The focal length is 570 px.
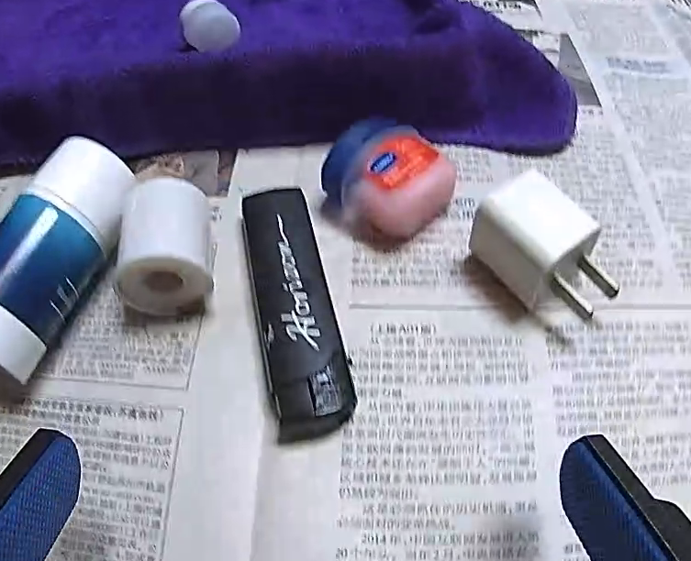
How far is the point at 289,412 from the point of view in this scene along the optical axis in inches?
5.51

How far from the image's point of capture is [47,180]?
0.511ft

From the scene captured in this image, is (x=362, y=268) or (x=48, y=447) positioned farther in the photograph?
(x=362, y=268)

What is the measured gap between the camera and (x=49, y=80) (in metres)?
0.18

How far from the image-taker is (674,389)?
0.15 m

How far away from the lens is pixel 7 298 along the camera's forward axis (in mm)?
139

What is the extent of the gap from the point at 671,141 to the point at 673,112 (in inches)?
0.89

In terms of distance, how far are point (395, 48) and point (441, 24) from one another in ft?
0.07

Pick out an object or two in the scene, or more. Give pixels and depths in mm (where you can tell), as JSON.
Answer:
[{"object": "tape roll", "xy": [164, 245], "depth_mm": 149}, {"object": "red-blue tin", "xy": [386, 176], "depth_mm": 171}, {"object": "purple towel", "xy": [126, 53]}, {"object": "black stick", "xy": [297, 313], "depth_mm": 154}, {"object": "blue-white bottle", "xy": [42, 259], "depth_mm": 147}, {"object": "small white cap", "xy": [209, 24], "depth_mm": 224}]

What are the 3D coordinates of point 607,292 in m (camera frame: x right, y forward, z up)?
(0.077, 0.154, -0.004)

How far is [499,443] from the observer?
142 millimetres

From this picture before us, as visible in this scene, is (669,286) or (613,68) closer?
(669,286)

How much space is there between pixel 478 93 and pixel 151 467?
0.541 feet

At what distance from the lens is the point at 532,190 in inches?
6.17

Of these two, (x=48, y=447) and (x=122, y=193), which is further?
(x=122, y=193)

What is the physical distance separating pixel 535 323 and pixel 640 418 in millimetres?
43

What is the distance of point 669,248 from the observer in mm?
174

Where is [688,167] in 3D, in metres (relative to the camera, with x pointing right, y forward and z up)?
(0.140, 0.196, 0.045)
